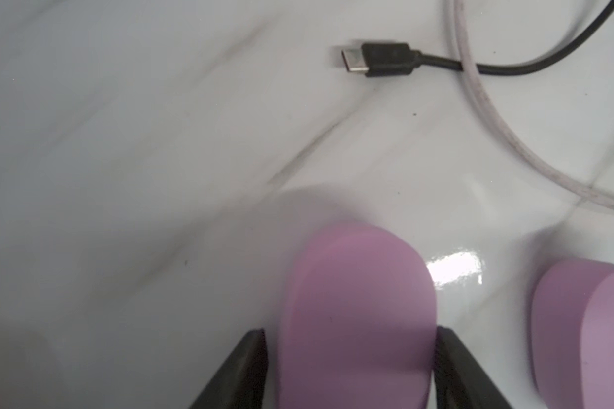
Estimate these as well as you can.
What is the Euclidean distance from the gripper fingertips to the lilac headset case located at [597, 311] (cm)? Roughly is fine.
8 centimeters

